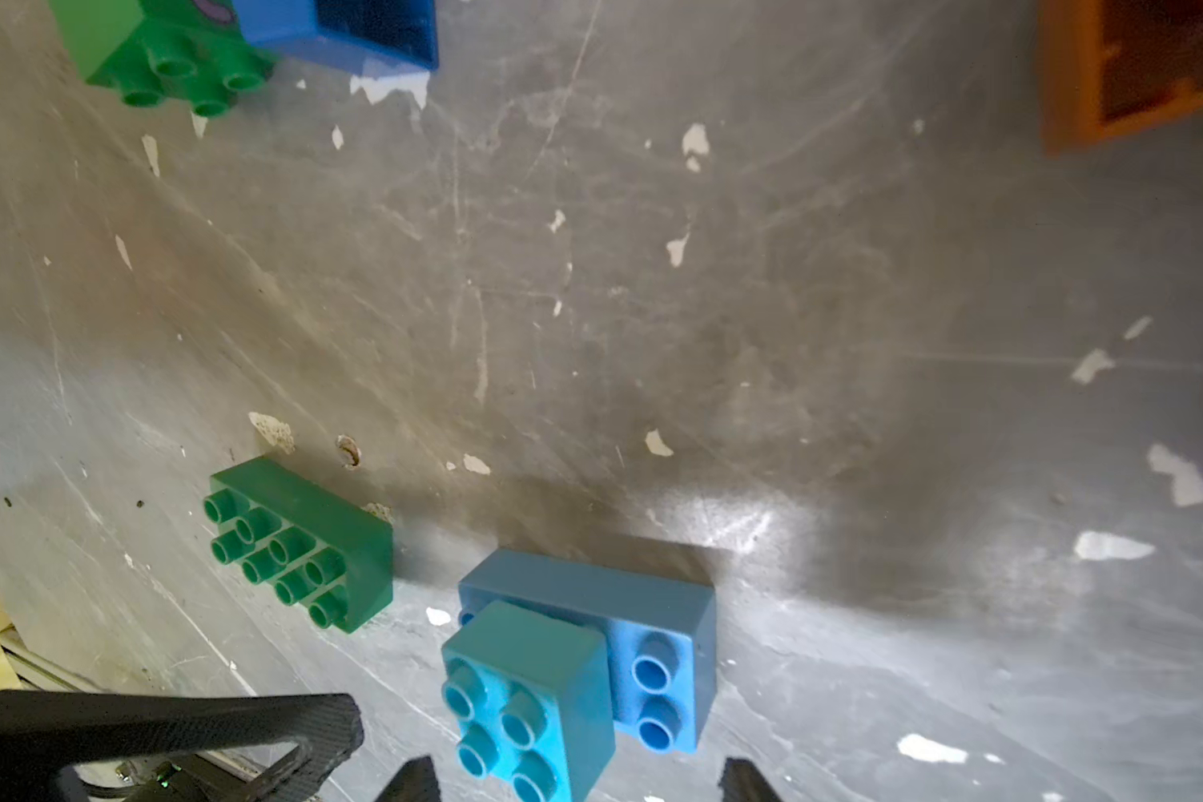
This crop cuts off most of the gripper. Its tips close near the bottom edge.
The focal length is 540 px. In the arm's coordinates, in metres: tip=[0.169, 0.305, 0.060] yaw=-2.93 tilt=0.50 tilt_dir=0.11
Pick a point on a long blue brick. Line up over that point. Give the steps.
Long blue brick: pixel (654, 616)
Going straight down, the gripper lands at: (638, 672)
Offset right in the picture ≈ 0.000 m
Offset up in the picture ≈ 0.010 m
Picture right, in the arm's axes = (cos(yaw), sin(yaw)) = (cos(-2.93), sin(-2.93)) = (-0.978, -0.210)
Picture up, in the arm's axes = (-sin(yaw), cos(yaw)) = (0.210, -0.978)
Move = offset right × picture right + offset up × picture up = 0.000 × (-0.978, -0.210) + 0.010 × (0.210, -0.978) = (0.002, -0.010) m
Target = tip + move = (0.169, 0.305) + (0.002, -0.010) = (0.171, 0.295) m
Distance to move = √(0.002² + (-0.010)²) = 0.010 m
Lined up to begin with (within 0.02 m)? 0.010 < 0.02, so yes
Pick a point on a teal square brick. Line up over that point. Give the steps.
Teal square brick: pixel (526, 666)
Going straight down, the gripper lands at: (638, 672)
Offset right in the picture ≈ -0.019 m
Offset up in the picture ≈ 0.007 m
Picture right, in the arm's axes = (cos(yaw), sin(yaw)) = (cos(-2.93), sin(-2.93)) = (-0.978, -0.210)
Picture up, in the arm's axes = (-sin(yaw), cos(yaw)) = (0.210, -0.978)
Move = offset right × picture right + offset up × picture up = -0.019 × (-0.978, -0.210) + 0.007 × (0.210, -0.978) = (0.020, -0.003) m
Target = tip + move = (0.169, 0.305) + (0.020, -0.003) = (0.189, 0.302) m
Distance to move = √(0.020² + (-0.003)²) = 0.02022 m
Lined up to begin with (within 0.02 m)? 0.02022 ≥ 0.02, so no
